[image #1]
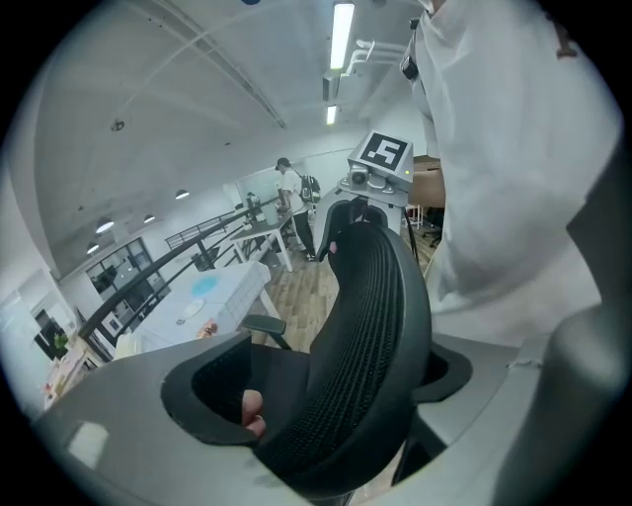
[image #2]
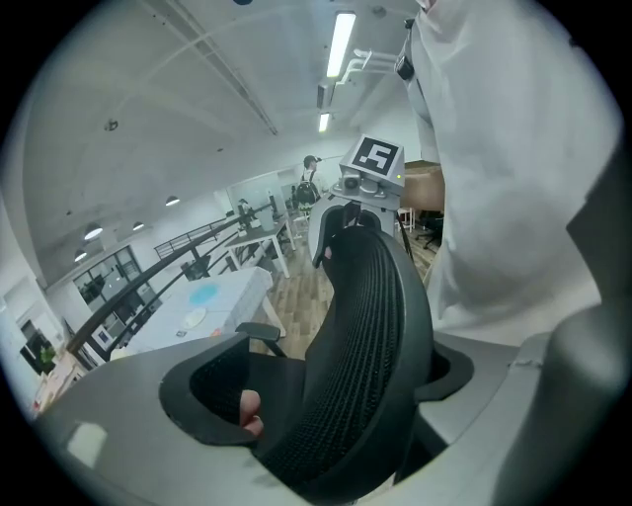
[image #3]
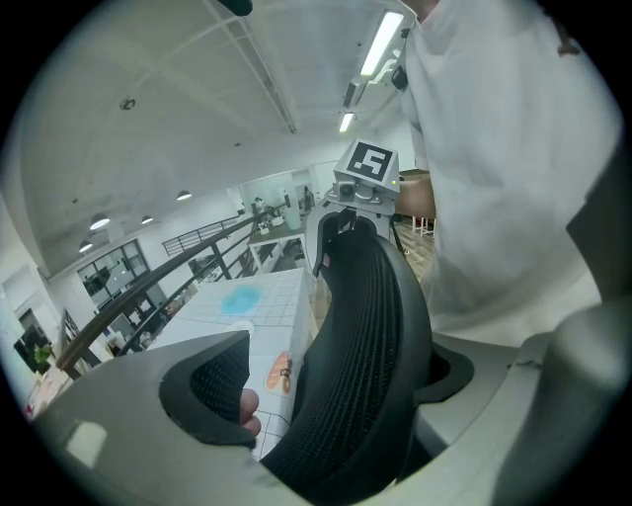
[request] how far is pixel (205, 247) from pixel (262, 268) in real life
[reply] Around 92 centimetres.
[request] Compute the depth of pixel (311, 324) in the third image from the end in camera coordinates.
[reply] Around 139 centimetres.
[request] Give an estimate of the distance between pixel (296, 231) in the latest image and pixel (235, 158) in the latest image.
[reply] Around 487 centimetres.
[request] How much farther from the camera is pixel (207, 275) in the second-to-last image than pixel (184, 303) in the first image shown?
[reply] 86 centimetres.
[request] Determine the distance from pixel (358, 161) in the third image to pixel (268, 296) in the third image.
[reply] Around 72 centimetres.
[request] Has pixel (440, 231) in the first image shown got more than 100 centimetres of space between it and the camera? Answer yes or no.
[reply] Yes.
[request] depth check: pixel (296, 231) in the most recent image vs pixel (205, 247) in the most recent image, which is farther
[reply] Pixel (296, 231) in the most recent image.
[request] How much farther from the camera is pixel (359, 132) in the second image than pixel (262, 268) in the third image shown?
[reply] 233 centimetres.
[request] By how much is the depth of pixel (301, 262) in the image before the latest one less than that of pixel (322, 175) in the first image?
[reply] 256 centimetres.
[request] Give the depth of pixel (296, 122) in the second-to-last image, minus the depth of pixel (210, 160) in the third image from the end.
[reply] -68 centimetres.
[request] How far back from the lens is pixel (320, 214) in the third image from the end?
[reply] Around 18 centimetres.
